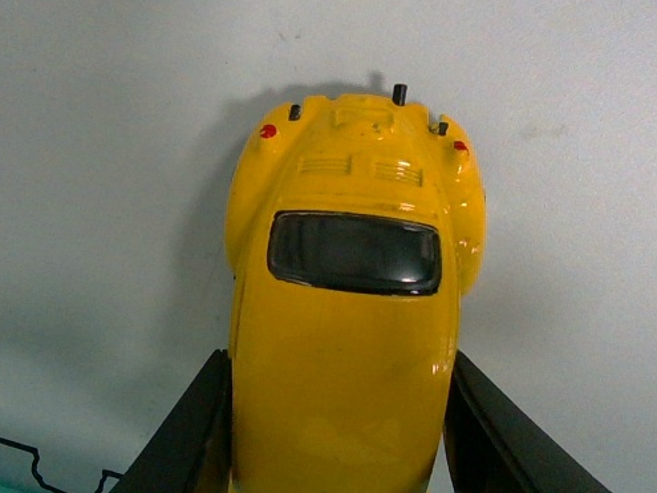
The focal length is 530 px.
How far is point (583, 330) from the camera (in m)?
0.115
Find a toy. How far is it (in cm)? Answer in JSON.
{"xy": [356, 214], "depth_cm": 8.2}
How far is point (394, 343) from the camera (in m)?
0.079
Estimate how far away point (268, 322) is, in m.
0.082
